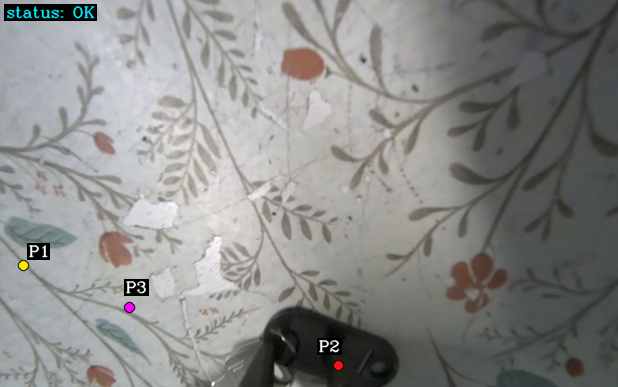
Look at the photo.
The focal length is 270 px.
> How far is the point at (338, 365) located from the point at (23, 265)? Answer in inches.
4.4 in
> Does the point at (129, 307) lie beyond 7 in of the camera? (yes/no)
No
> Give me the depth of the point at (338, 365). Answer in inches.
3.2 in
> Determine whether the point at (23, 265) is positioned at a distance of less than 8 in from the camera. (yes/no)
Yes
